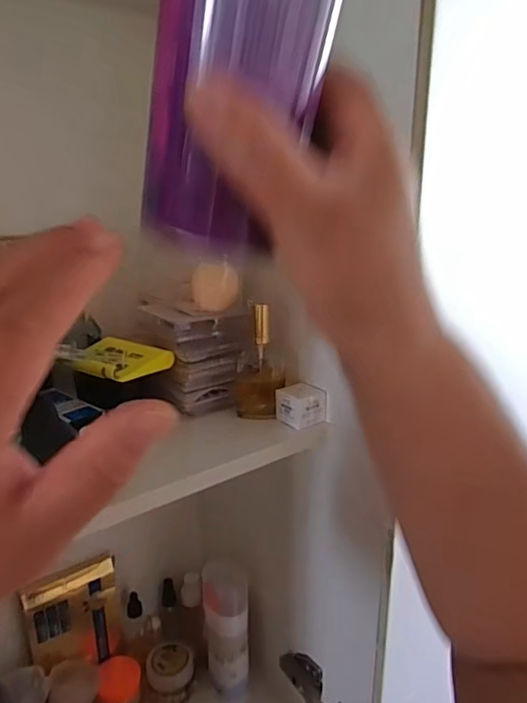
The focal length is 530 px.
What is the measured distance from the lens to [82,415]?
19.58 inches

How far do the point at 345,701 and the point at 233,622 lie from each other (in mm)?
169

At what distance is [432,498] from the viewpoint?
257 millimetres

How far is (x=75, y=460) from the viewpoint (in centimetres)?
16.9

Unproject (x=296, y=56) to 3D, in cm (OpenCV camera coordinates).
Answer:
(1.2, -10.7, 19.5)

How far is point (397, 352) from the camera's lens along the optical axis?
21.7cm

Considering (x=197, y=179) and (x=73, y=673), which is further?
(x=73, y=673)

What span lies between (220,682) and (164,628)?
0.398ft

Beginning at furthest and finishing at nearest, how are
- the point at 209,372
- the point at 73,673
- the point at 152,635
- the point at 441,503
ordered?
1. the point at 152,635
2. the point at 73,673
3. the point at 209,372
4. the point at 441,503

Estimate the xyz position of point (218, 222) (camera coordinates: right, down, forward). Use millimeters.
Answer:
(-19, -53, 219)

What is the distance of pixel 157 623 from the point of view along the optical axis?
2.464ft

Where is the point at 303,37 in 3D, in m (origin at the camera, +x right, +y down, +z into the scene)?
(0.014, -0.113, 0.193)

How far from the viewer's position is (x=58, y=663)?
66.7 cm

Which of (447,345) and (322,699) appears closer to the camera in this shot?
(447,345)

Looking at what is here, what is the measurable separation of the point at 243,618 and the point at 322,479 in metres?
0.27

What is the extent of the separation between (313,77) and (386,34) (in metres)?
0.22

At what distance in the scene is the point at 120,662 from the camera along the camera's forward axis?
717 millimetres

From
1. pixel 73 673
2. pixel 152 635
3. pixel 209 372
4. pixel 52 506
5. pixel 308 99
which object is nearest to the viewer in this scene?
pixel 52 506

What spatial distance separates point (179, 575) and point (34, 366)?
0.70 metres

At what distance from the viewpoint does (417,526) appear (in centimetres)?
27.2

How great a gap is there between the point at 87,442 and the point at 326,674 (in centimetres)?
55.1

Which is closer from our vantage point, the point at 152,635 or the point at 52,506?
the point at 52,506

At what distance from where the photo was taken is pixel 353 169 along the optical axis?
0.649ft
